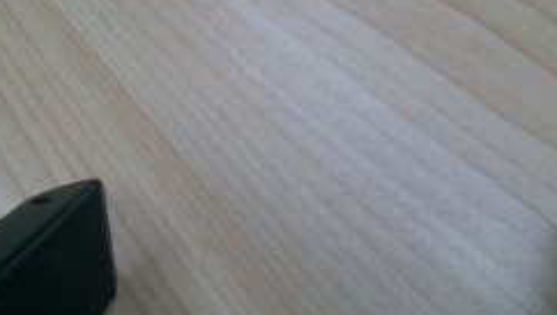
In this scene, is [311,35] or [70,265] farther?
[311,35]

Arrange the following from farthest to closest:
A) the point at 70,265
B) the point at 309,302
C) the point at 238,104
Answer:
the point at 238,104
the point at 309,302
the point at 70,265

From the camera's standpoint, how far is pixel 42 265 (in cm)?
6.7

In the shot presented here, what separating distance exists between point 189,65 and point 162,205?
0.117 ft

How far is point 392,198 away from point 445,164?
1.4 centimetres

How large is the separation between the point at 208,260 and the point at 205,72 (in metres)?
0.046

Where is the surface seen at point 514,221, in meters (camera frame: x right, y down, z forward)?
(0.048, 0.013, 0.099)

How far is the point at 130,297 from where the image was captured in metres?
0.097

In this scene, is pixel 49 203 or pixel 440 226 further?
pixel 440 226

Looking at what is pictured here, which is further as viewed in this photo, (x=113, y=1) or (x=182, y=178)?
(x=113, y=1)

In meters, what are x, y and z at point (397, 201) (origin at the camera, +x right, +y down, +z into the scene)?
(0.025, 0.009, 0.103)

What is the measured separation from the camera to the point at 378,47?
121 mm

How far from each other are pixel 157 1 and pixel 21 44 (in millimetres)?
35

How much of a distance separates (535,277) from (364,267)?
0.033 m

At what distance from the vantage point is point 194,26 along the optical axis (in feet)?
0.415

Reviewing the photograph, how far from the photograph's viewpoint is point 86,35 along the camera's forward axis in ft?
0.416

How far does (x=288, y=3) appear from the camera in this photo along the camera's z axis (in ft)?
0.422

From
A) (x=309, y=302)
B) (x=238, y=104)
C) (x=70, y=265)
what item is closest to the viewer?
(x=70, y=265)

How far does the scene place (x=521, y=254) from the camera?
9.6cm

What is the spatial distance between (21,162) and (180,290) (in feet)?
0.152

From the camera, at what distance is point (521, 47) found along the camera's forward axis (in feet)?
0.389

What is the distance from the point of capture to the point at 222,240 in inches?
3.98

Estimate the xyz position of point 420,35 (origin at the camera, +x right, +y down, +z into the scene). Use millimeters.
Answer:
(35, -30, 122)
